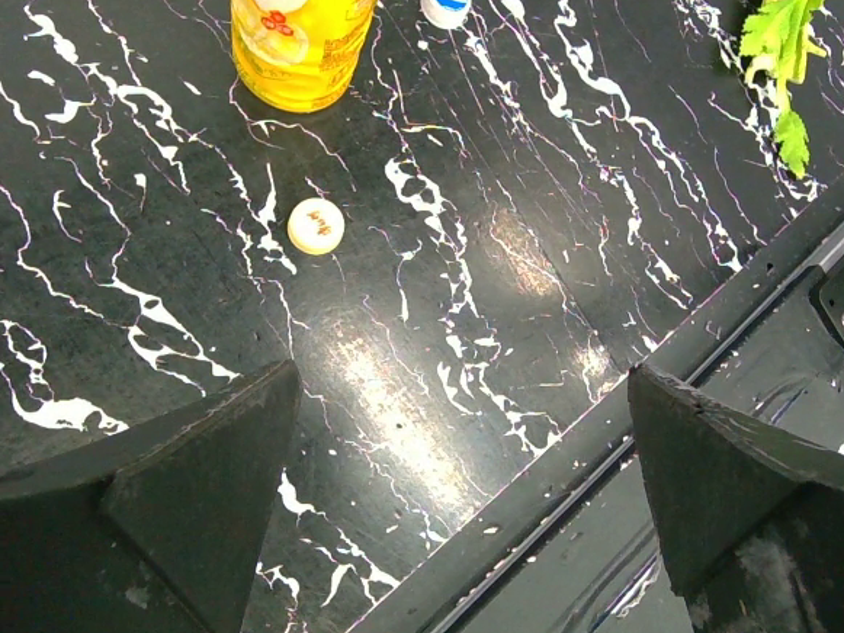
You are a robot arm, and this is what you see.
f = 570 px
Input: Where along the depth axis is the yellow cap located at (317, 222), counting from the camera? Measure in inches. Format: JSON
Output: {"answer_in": 12.3}
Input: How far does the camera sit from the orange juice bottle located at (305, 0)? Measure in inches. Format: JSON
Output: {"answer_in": 9.2}
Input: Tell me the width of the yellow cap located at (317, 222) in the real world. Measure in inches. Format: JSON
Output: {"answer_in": 1.2}
